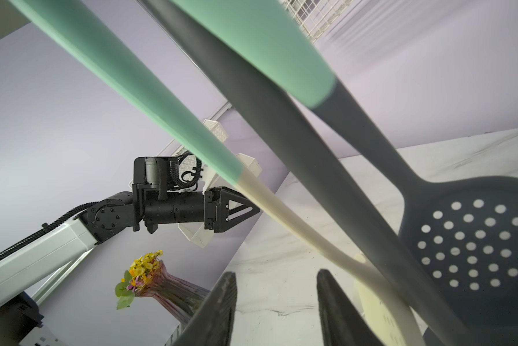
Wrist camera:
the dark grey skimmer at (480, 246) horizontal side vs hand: right
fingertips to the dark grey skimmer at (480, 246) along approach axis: 4cm
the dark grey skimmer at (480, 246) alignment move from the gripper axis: 15cm right / 2cm down
